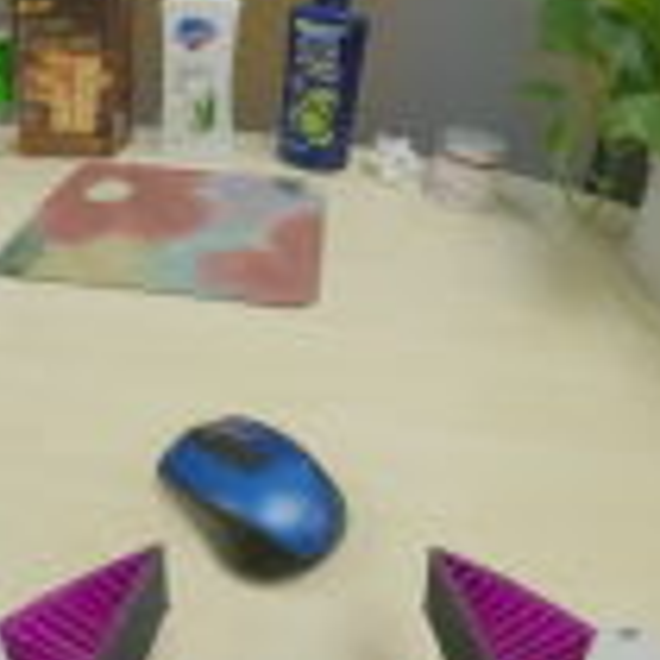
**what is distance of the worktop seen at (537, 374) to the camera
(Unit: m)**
0.361 m.

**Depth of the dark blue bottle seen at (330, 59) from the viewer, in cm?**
47.9 cm.

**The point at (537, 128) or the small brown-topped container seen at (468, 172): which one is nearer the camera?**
The small brown-topped container seen at (468, 172).

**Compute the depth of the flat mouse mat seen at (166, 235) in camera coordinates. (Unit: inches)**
16.7 in.

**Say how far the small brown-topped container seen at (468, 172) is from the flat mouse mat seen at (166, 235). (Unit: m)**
0.289 m.

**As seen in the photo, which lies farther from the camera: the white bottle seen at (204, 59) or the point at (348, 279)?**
The white bottle seen at (204, 59).

